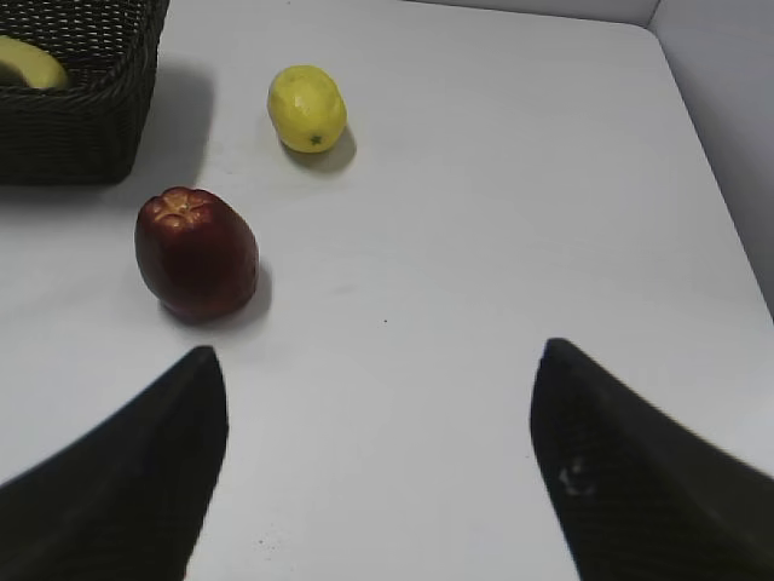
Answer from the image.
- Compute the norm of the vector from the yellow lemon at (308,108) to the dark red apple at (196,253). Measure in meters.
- 0.155 m
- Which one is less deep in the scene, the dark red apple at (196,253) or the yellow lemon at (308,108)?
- The dark red apple
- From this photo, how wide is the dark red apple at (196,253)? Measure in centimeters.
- 6.9 cm
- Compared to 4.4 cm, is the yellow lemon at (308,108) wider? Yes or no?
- Yes
